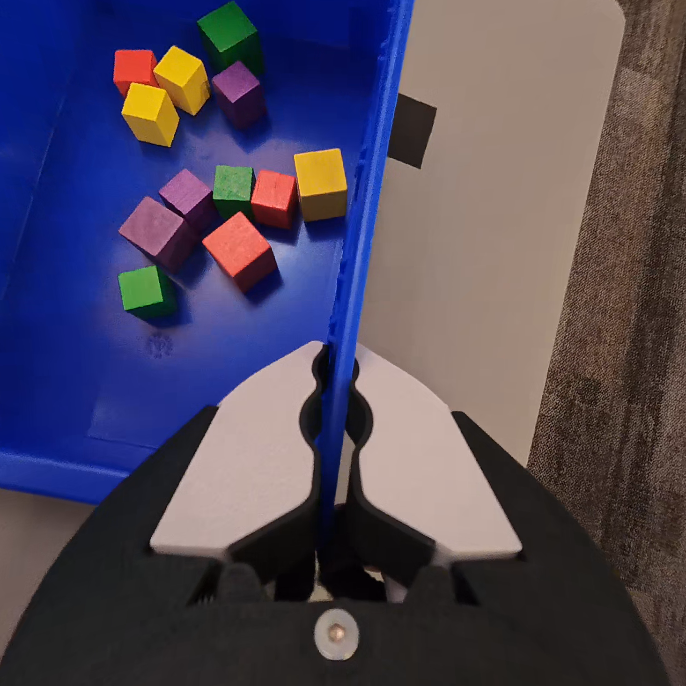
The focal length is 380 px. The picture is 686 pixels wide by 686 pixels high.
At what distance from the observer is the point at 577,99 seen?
11.43 inches

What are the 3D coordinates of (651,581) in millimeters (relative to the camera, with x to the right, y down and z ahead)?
(802, 631, 950)

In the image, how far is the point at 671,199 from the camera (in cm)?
119.3

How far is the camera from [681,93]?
1280 mm

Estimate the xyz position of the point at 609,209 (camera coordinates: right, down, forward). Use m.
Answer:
(0.777, -0.378, 1.158)

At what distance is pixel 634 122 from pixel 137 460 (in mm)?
1613

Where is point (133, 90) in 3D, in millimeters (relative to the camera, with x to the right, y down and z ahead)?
(-115, -135, 215)

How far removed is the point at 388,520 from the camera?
6.6cm

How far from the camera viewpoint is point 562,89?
29.0cm

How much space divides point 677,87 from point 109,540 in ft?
6.01

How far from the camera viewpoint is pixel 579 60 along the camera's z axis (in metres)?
0.30

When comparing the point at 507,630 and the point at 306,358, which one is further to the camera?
the point at 306,358

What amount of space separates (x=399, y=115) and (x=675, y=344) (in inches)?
48.75

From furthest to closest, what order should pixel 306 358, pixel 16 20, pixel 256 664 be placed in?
pixel 16 20
pixel 306 358
pixel 256 664

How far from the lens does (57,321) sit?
207mm

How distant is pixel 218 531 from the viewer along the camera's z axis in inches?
2.48

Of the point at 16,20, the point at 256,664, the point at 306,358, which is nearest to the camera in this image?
the point at 256,664

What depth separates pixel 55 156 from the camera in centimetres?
22.9

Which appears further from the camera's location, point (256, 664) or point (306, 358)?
point (306, 358)

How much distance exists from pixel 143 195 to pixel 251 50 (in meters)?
0.10

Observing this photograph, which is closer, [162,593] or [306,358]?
[162,593]

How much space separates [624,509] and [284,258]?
3.912ft

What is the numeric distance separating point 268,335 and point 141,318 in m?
0.07
